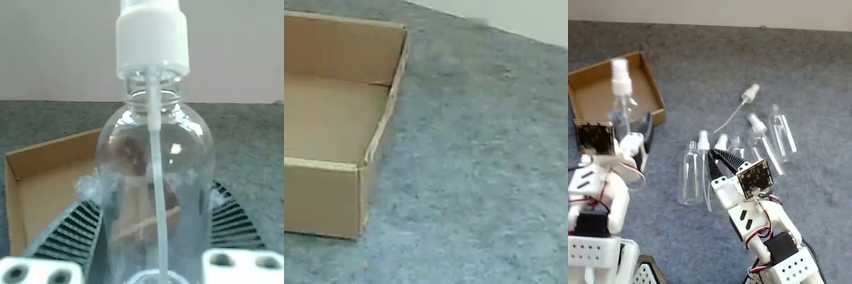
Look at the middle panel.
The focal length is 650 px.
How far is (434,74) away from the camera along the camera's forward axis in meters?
0.43

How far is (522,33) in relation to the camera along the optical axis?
1.610 ft

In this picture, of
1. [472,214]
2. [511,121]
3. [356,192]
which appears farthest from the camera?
[511,121]

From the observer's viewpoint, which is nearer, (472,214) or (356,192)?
(356,192)

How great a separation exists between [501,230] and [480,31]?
225 millimetres

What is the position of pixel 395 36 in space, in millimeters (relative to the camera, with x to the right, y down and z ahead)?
(-18, -62, 389)

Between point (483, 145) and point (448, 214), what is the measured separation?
2.59 inches

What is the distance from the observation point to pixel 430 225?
307mm

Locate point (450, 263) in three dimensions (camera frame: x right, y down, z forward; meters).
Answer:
(0.011, 0.054, 0.287)

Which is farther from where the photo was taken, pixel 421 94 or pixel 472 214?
pixel 421 94

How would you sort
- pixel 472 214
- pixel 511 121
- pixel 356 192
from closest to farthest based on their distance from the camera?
pixel 356 192 → pixel 472 214 → pixel 511 121

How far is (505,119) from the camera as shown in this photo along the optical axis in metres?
0.39

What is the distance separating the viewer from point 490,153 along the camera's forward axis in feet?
1.18

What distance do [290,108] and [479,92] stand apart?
0.12 metres

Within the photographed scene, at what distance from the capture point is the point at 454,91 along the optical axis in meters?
0.41

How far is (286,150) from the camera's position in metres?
0.35

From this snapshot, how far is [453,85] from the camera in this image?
0.42 meters

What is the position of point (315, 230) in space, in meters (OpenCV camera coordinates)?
(-0.050, 0.040, 0.290)

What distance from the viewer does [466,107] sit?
40.0 cm

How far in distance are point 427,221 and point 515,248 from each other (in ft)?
0.14

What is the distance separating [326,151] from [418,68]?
4.62 inches

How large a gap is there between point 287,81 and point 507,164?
0.15 meters
